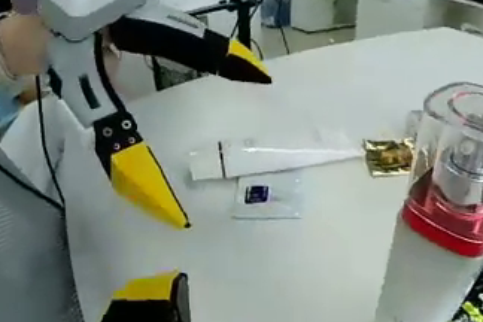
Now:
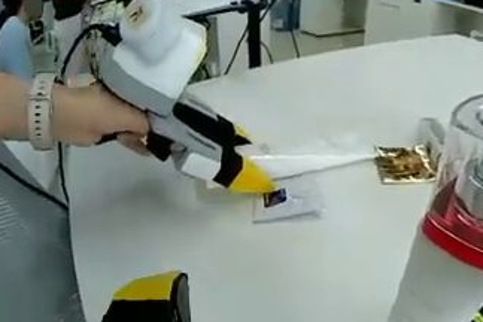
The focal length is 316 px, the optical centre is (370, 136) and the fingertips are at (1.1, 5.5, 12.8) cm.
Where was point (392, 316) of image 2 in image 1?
[380, 307]
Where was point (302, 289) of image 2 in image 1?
[293, 282]
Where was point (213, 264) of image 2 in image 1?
[206, 260]
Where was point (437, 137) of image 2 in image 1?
[418, 128]
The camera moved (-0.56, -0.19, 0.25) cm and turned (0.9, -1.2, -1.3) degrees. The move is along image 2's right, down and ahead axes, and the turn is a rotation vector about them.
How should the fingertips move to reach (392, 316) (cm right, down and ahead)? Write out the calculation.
Match in image 1: (380, 307)
Lens distortion: too large to triangulate
Estimated depth ≈ 14.7 cm
Right of the camera ≈ 1.2 cm
Down from the camera ≈ 9.5 cm
From the fingertips = (right, down, depth) − fingertips = (1.2, 9.5, 14.7) − (1.1, 5.5, 12.8) = (0.1, 4.0, 1.9) cm
Is that point where the fingertips would close? no
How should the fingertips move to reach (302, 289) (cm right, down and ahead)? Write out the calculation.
Match in image 1: (293, 282)
Lens distortion: too large to triangulate
Estimated depth ≈ 20.6 cm
Right of the camera ≈ -4.9 cm
Down from the camera ≈ 11.1 cm
From the fingertips = (right, down, depth) − fingertips = (-4.9, 11.1, 20.6) − (1.1, 5.5, 12.8) = (-6.0, 5.6, 7.8) cm
Is that point where the fingertips would close? no
